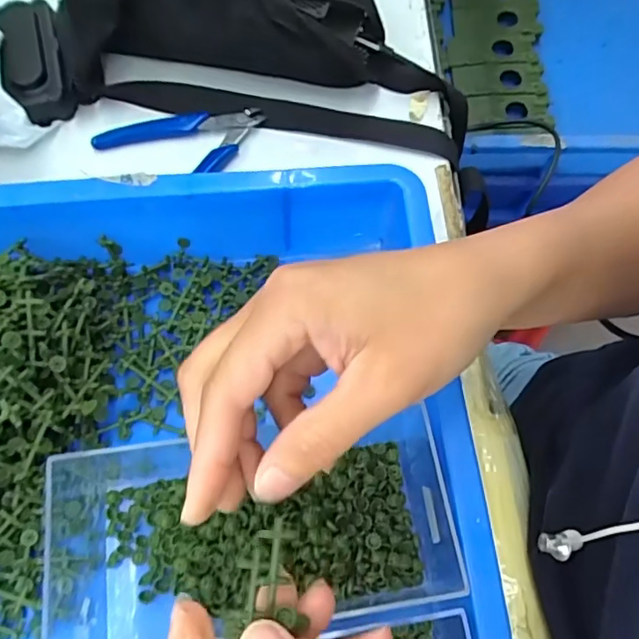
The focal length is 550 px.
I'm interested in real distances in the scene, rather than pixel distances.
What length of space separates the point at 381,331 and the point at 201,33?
0.308 metres

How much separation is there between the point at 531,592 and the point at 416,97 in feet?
1.183

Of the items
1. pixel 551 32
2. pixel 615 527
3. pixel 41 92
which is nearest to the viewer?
pixel 615 527

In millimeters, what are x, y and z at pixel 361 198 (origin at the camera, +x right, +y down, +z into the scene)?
(26, -73, 338)

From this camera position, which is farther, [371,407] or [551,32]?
[551,32]

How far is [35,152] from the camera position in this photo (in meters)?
0.416

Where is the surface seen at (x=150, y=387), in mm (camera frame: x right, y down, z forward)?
(-101, 41, 332)

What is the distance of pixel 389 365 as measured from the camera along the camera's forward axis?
19.7cm

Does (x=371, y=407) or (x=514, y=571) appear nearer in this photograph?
(x=371, y=407)

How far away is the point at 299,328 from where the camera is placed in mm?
199

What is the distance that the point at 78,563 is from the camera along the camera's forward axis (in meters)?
0.295

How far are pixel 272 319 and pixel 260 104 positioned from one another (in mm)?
284

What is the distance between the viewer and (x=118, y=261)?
0.352 metres

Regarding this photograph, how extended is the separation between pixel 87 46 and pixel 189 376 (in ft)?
0.967

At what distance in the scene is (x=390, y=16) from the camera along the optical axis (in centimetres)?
44.4

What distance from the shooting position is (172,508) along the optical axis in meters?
0.304

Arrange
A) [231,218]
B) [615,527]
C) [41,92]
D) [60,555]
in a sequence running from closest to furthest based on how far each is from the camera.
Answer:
[615,527]
[60,555]
[231,218]
[41,92]

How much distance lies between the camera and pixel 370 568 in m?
0.293

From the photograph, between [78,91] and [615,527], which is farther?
[78,91]

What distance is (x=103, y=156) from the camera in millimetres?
418

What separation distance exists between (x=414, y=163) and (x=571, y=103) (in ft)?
1.065

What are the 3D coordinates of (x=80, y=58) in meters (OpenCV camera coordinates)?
(-0.167, -0.183, 0.399)

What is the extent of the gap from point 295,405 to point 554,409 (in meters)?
0.209
